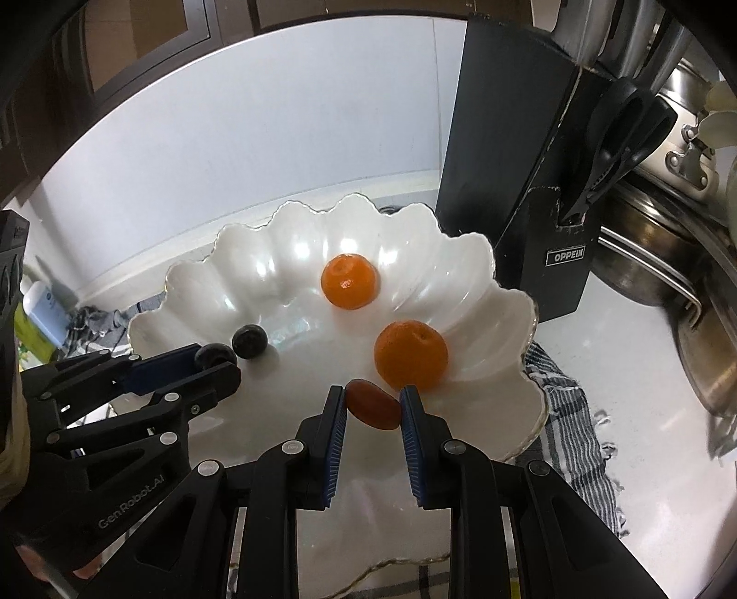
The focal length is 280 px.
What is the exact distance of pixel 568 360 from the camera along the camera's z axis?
0.19 meters

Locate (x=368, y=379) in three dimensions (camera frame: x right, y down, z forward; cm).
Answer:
(-0.3, 4.3, 19.3)

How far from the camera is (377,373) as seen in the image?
19.5 centimetres

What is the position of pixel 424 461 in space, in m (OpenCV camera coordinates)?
(0.015, 0.043, 0.075)

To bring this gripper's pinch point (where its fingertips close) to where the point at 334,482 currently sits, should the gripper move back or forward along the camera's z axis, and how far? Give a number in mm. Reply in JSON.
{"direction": "back", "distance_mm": 51}

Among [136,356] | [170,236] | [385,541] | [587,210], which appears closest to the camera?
[385,541]

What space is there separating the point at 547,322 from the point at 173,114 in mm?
406

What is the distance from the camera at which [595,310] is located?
21.3 cm

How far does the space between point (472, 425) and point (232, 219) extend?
12.13 inches

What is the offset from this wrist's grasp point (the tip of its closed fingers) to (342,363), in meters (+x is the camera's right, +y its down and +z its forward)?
(-0.024, -0.003, 0.075)

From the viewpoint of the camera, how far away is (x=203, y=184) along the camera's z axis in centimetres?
24.3

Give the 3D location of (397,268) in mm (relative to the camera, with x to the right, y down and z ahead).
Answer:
(20, -39, 229)

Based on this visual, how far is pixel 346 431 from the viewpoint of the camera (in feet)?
0.56

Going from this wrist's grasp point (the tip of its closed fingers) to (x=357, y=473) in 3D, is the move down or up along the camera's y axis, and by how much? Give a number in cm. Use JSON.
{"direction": "down", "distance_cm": 5.6}

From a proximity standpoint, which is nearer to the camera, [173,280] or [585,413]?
[585,413]

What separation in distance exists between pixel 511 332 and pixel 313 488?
0.13 meters

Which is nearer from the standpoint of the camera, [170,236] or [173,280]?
[173,280]

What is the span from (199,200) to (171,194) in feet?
0.12

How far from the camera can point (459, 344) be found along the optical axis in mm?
179

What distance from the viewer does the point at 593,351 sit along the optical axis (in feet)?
0.61

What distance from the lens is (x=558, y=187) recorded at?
13.0 cm

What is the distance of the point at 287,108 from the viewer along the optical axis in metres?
0.21

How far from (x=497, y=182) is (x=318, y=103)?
0.614ft

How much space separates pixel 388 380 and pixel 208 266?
188 millimetres

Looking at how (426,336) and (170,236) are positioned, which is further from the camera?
(170,236)

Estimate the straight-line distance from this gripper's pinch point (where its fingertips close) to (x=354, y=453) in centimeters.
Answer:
5.7

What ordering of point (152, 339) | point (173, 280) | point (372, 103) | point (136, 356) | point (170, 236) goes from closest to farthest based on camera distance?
1. point (136, 356)
2. point (152, 339)
3. point (173, 280)
4. point (372, 103)
5. point (170, 236)
